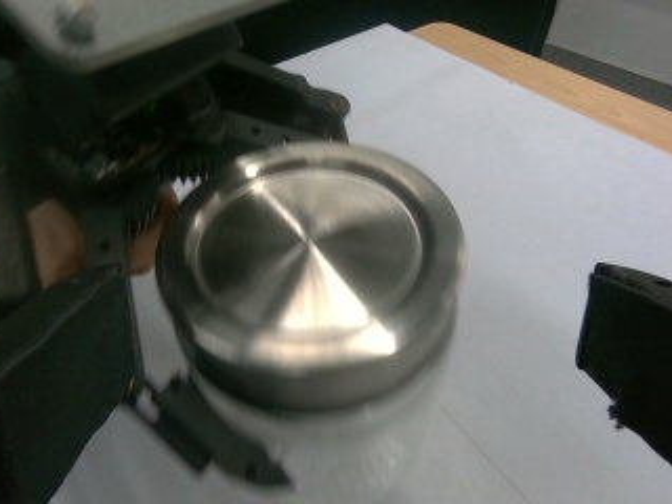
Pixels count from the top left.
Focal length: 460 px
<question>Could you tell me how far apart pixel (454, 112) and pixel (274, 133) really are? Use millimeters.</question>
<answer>About 340 millimeters.</answer>
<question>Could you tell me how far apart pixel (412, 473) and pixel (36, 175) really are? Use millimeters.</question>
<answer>About 208 millimeters.</answer>
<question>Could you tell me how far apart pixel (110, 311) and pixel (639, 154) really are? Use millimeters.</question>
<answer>About 437 millimeters.</answer>
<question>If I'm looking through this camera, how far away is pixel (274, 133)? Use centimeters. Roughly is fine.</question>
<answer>About 14 centimeters.</answer>
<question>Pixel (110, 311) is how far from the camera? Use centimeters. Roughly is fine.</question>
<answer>About 8 centimeters.</answer>
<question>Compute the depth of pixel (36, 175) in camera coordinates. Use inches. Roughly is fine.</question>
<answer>About 4 inches.</answer>
